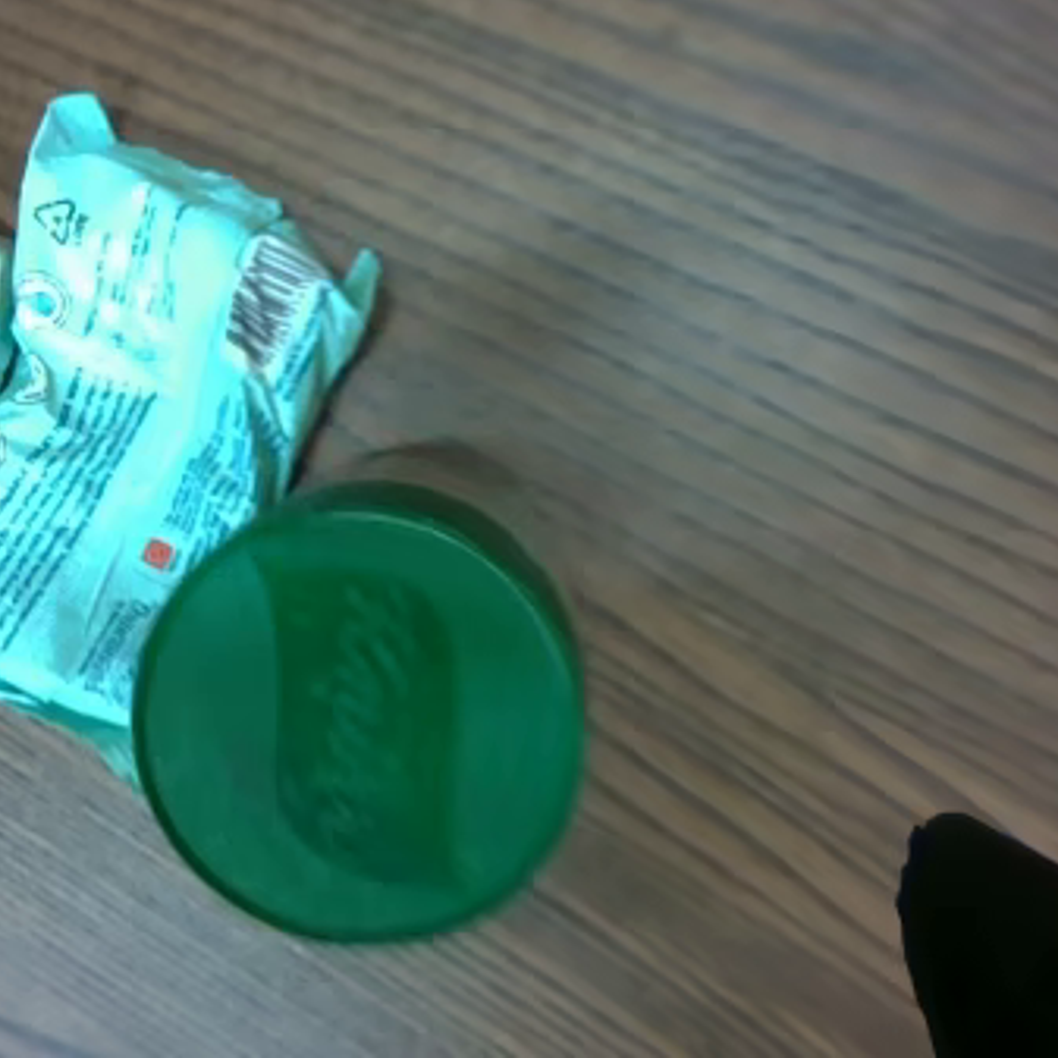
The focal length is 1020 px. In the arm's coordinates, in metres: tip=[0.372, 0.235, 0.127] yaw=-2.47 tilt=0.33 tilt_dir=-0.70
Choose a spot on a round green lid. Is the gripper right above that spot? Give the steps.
Round green lid: pixel (359, 723)
Where the gripper would land: (447, 702)
Error right in the image ≈ -0.012 m
Error up in the image ≈ -0.003 m
Image right, in the arm's axes = (cos(yaw), sin(yaw)) = (cos(-2.47), sin(-2.47)) = (-0.783, -0.622)
Image up, in the arm's axes = (-sin(yaw), cos(yaw)) = (0.622, -0.783)
Move = error right × image right + error up × image up = -0.012 × (-0.783, -0.622) + (-0.003) × (0.622, -0.783) = (0.008, 0.010) m
Goal = tip + move = (0.372, 0.235) + (0.008, 0.010) = (0.380, 0.245) m
Distance to move = √(0.008² + 0.010²) = 0.013 m
Lined up (within 0.02 m)? 0.013 < 0.02, so yes
